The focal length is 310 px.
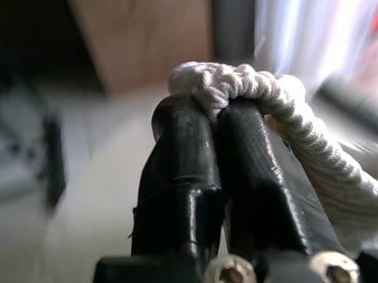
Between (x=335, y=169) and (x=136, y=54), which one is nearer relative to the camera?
(x=335, y=169)

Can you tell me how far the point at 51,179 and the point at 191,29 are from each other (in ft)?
2.048

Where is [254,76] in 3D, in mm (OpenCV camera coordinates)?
(18, -18, 84)

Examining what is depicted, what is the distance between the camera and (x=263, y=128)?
71 millimetres

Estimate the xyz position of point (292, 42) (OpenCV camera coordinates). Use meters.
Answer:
(0.295, -0.284, 0.887)

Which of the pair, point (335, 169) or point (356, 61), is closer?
point (335, 169)

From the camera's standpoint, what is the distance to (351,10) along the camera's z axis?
721 mm

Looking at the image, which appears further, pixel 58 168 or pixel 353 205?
pixel 58 168

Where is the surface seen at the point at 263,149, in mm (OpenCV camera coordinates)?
(16, 2, 68)

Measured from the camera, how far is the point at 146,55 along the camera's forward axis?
3.267 ft

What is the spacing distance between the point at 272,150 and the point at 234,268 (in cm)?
2.5

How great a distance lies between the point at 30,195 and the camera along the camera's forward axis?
879mm

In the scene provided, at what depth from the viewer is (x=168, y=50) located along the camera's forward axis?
1000 millimetres

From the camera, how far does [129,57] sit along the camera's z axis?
38.84 inches

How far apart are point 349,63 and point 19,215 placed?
98.5 cm

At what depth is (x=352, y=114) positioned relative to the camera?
366 mm

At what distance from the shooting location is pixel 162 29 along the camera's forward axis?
93.4cm

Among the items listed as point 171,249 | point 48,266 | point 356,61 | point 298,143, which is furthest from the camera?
point 356,61

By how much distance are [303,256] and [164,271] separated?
2.9cm

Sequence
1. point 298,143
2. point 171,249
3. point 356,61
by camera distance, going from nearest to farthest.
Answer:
1. point 171,249
2. point 298,143
3. point 356,61

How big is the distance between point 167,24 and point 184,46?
9.8cm

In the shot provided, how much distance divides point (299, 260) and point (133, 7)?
0.918 m

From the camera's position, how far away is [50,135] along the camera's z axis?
103.9cm
